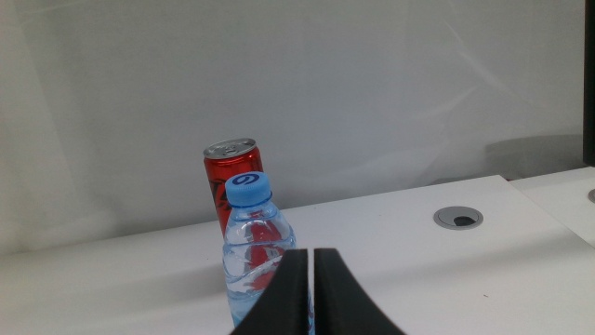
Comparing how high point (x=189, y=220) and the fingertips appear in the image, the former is higher.
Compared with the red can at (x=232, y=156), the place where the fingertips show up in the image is lower.
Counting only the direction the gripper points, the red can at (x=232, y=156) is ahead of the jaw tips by 11.2 inches.
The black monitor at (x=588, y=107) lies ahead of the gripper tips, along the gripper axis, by 11.7 inches.
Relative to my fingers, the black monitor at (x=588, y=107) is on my right.
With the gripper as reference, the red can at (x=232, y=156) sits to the left.
